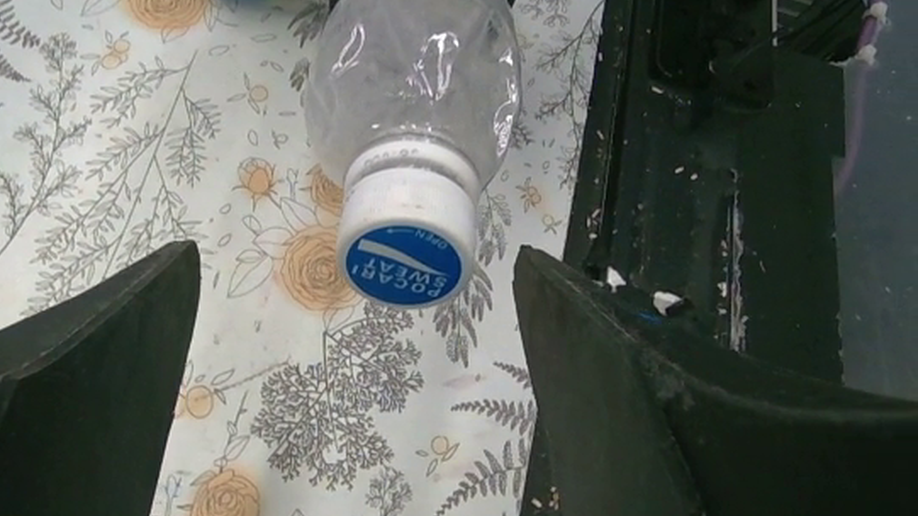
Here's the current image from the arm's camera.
[request] Let's figure out how wide the white bottle cap located at [408, 218] is. In cm, please. Just the number.
[reply] 2.8
[request] Tell me the distance from the viewpoint to the white bottle cap located at [408, 218]. In cm, please. Just the number.
[reply] 13.1
